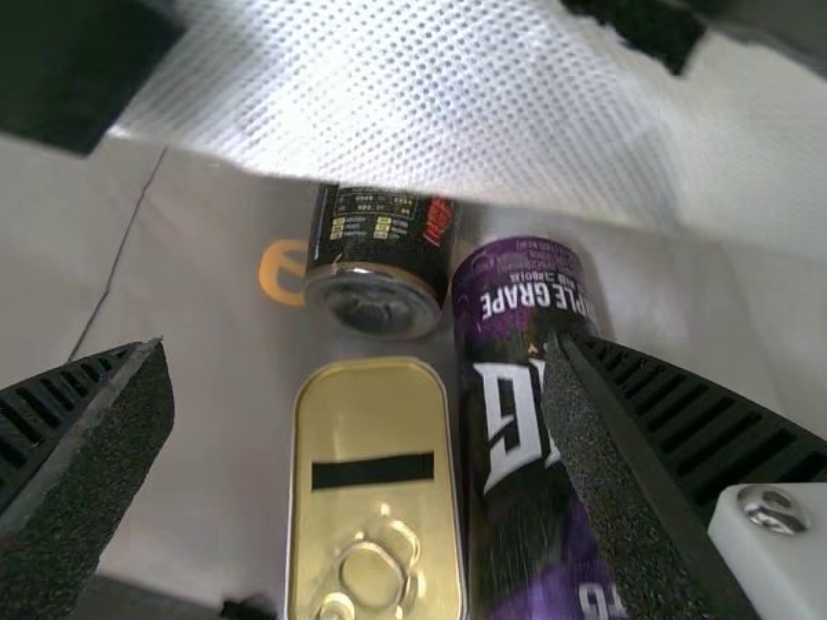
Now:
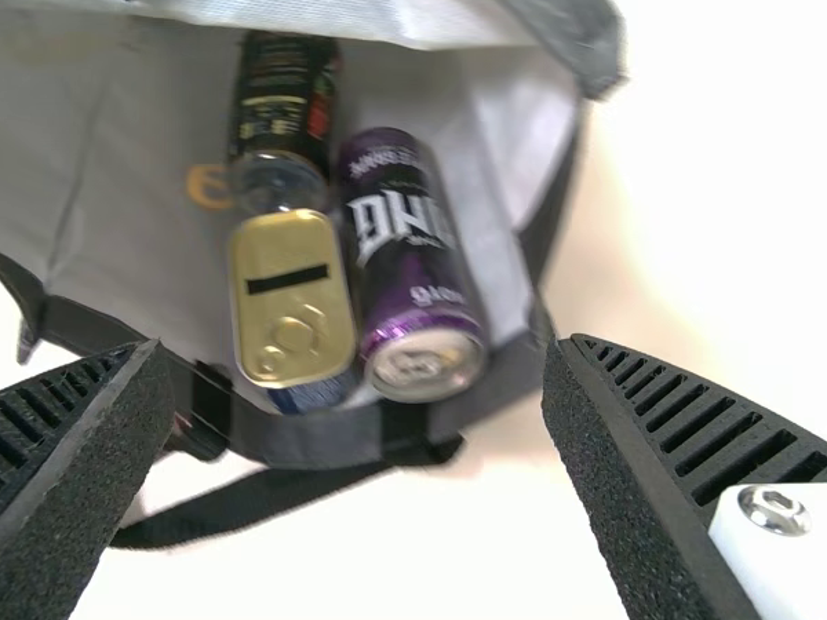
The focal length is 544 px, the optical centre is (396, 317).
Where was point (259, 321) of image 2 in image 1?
[323, 540]
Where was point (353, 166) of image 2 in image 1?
[487, 301]
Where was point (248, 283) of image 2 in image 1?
[315, 467]
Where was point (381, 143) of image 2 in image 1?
[528, 268]
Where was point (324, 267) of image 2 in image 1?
[428, 458]
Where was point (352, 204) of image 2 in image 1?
[481, 369]
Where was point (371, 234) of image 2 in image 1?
[508, 441]
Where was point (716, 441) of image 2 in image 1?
on the gripper
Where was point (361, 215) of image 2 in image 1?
[495, 396]
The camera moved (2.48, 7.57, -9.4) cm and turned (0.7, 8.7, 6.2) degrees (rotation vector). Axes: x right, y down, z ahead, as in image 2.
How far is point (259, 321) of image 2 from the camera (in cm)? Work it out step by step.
Same point in image 1: (323, 540)
Lens distortion: small
Corrected for the turn = (323, 540) rotated by (-0.7, -8.7, -6.2) degrees = (262, 566)
Shift in y = 566 - 321 = 245 px
Pixels from centre = 566 - 317 = 249 px
Depth = (focal length × move down - pixels from centre × move ahead) / shift = (544 × 7.57 - 249 × (-9.4)) / 245 = (4118.08 - (-2340.6)) / 245 = 6458.68 / 245 = 26.4 cm
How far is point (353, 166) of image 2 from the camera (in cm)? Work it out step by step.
Same point in image 1: (487, 301)
Lens distortion: small
Corrected for the turn = (487, 301) rotated by (-0.7, -8.7, -6.2) degrees = (402, 303)
Shift in y = 303 - 166 = 137 px
Pixels from centre = 303 - 317 = -14 px
Depth = (focal length × move down - pixels from centre × move ahead) / shift = (544 × 7.57 - (-14) × (-9.4)) / 137 = (4118.08 - 131.6) / 137 = 3986.48 / 137 = 29.1 cm
